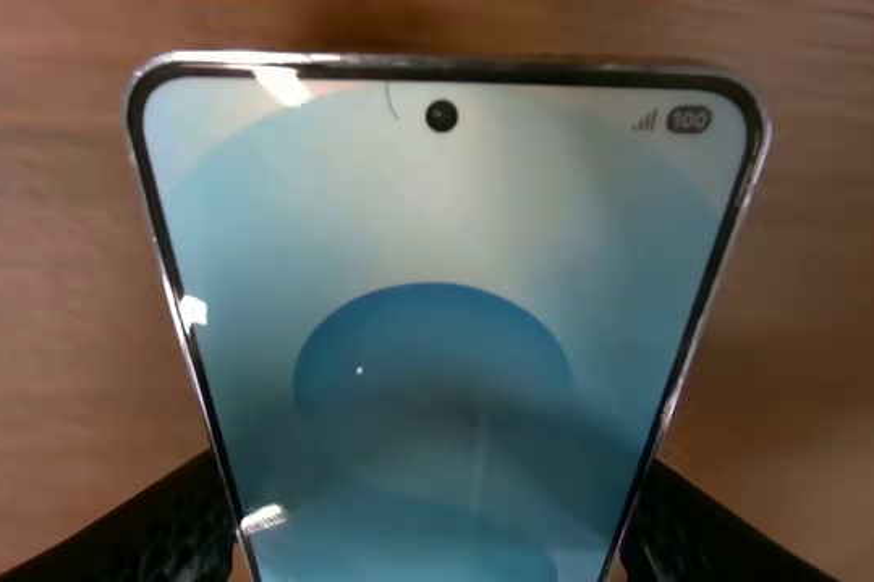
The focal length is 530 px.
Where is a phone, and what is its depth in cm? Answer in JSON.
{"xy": [442, 223], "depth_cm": 6.5}
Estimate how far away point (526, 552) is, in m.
0.094
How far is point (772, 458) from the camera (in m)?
0.189
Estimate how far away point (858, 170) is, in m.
0.114
